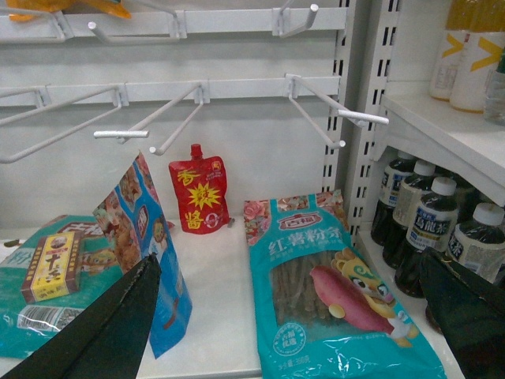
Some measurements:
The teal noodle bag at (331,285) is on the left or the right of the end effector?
right
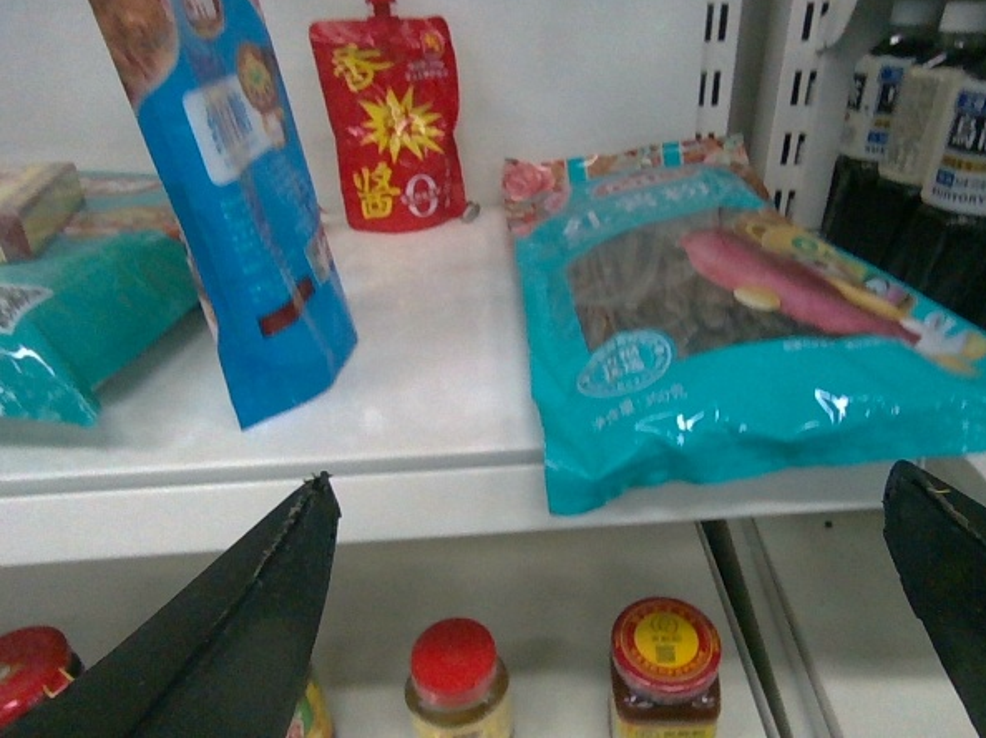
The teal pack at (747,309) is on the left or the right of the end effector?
right
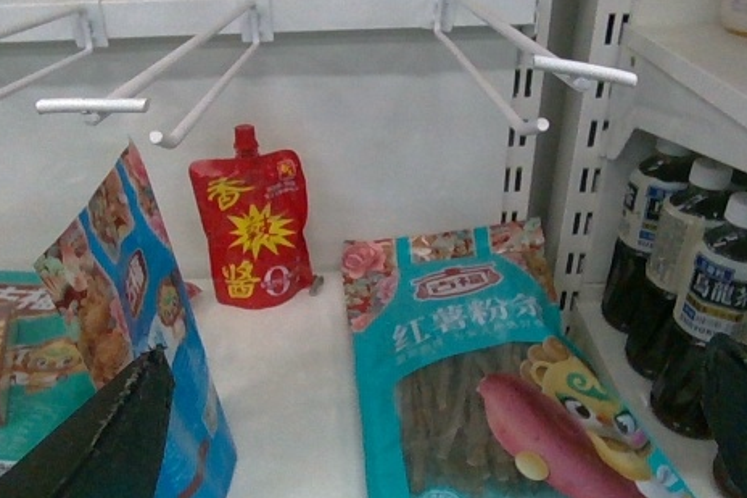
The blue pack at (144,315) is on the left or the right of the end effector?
left
